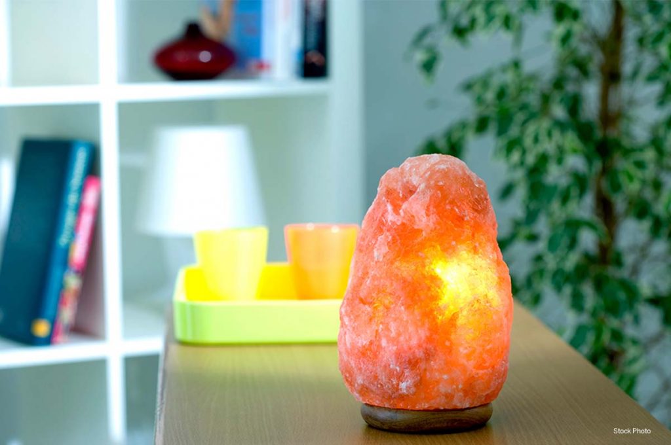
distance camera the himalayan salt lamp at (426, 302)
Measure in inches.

45.0

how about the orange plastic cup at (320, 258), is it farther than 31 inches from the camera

yep

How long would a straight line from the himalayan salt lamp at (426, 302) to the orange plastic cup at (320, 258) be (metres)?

0.341

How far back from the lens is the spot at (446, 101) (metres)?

2.536

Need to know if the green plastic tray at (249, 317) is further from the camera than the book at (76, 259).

nope

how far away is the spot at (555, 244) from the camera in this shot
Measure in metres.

2.001

